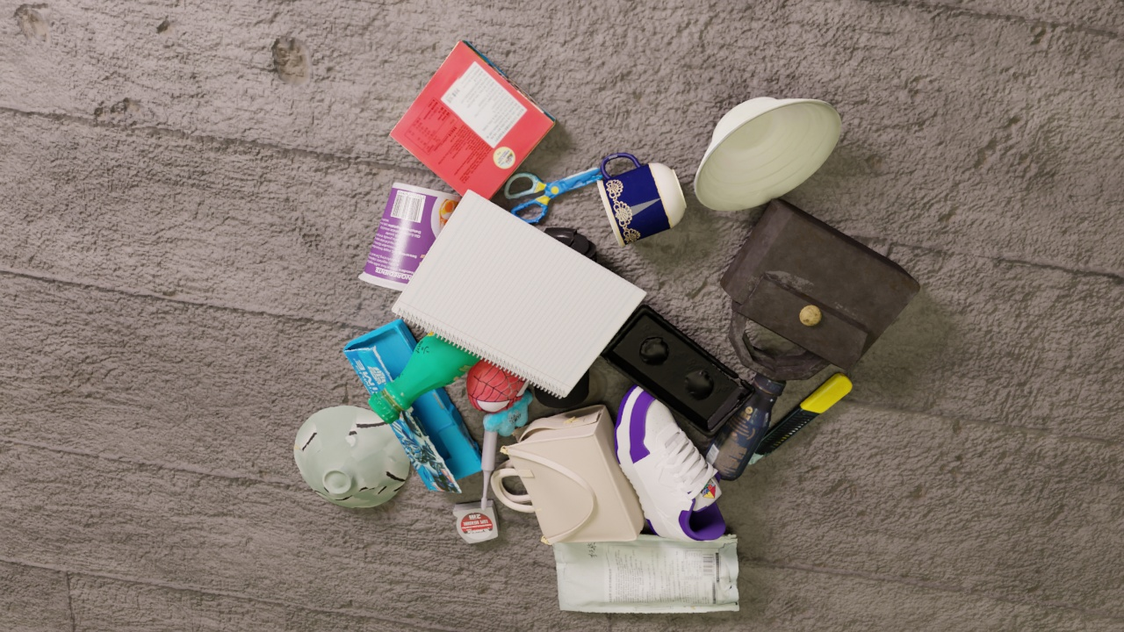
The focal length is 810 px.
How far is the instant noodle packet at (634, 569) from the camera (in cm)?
118.8
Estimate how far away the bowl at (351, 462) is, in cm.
114.2
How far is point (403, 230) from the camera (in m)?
0.926
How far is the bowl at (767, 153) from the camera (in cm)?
92.2
